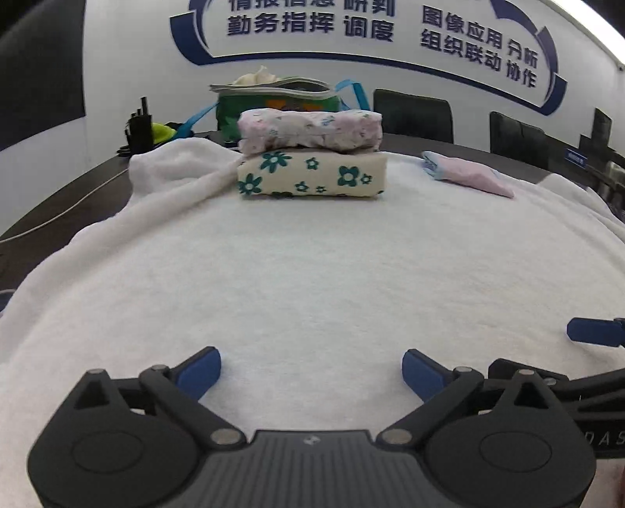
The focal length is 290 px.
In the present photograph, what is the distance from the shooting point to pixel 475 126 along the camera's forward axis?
220.4 centimetres

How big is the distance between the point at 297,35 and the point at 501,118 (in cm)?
171.0

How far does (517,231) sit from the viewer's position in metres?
0.315

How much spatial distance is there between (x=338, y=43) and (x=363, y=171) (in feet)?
7.845

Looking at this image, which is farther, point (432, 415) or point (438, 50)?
point (438, 50)

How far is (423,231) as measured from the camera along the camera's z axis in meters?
0.287

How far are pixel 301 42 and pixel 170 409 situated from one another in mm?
2656

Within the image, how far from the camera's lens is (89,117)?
1.534m

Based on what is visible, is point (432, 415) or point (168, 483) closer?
point (168, 483)

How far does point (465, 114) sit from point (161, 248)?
294.0 cm

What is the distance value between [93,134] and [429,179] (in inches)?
100.58

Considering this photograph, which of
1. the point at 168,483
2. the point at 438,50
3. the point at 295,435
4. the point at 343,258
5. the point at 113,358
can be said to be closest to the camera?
the point at 168,483

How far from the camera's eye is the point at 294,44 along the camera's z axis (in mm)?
1800

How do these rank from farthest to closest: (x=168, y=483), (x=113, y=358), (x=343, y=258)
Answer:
(x=343, y=258), (x=113, y=358), (x=168, y=483)

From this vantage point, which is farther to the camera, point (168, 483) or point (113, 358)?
point (113, 358)

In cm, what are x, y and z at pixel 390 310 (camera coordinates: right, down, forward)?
(5.3, 1.8, 19.2)

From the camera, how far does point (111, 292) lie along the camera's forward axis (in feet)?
0.636

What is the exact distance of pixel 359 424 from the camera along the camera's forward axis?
127mm

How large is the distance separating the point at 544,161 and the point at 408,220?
1774mm

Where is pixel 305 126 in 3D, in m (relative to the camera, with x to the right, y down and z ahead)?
(-0.007, -0.175, 0.291)

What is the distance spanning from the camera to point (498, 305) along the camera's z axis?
19.7 centimetres

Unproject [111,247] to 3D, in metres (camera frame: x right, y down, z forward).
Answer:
(-0.198, -0.036, 0.237)

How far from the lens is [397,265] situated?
234mm
